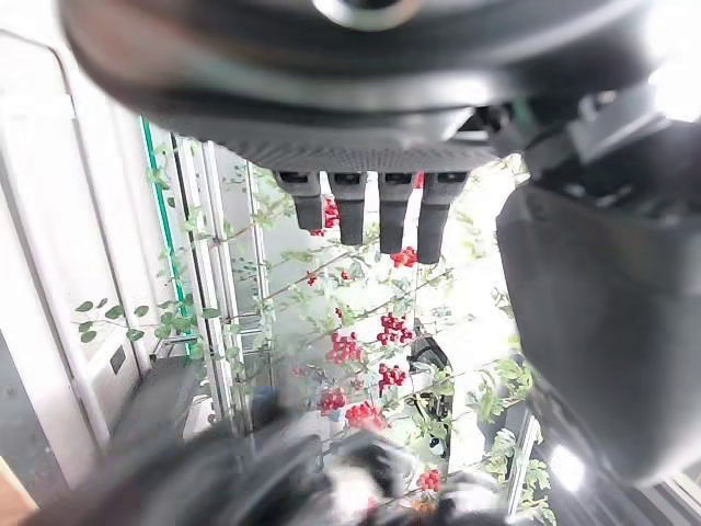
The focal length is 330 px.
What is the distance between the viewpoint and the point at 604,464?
3.01 inches

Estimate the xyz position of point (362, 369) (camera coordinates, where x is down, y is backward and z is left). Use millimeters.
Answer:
(233, -822, 13)

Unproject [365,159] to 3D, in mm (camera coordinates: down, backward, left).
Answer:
(-26, -74, 0)

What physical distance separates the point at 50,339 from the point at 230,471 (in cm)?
146.0

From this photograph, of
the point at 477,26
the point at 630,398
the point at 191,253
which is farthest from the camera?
the point at 191,253

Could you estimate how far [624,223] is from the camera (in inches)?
1.96

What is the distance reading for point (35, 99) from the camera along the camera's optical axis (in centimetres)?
116.4

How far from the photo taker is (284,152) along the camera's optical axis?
2.76 inches

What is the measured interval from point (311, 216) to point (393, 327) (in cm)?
66.8

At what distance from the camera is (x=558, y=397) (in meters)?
0.081

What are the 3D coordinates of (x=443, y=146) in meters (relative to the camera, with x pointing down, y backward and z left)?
(-0.025, -0.064, -0.015)

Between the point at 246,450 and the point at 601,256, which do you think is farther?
the point at 246,450

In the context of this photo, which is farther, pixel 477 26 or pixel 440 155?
pixel 440 155

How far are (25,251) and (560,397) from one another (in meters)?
1.566

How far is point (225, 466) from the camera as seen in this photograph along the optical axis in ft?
0.546

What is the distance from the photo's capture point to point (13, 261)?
1053mm

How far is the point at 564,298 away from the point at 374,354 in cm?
77.1

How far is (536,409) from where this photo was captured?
0.097 metres

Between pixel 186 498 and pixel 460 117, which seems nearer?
pixel 460 117

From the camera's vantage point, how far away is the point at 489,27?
4.0cm

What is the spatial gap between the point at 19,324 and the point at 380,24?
1.521 meters

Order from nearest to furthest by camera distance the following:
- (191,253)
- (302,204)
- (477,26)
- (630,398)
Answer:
1. (477,26)
2. (630,398)
3. (302,204)
4. (191,253)

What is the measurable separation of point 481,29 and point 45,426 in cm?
163.7
